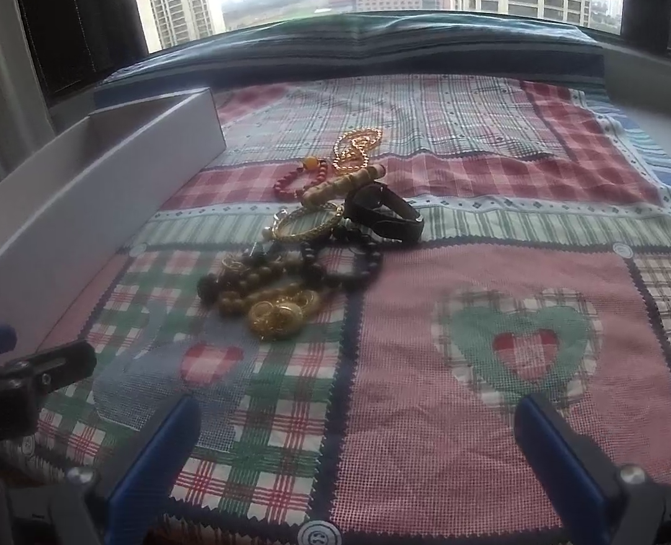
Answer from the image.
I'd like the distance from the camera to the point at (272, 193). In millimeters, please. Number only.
408
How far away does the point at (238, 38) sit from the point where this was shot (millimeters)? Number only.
695
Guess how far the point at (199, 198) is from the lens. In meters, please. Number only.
0.429
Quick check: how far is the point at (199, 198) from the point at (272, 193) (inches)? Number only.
3.8
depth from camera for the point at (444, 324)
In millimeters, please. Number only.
252
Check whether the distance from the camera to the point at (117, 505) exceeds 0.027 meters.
Yes
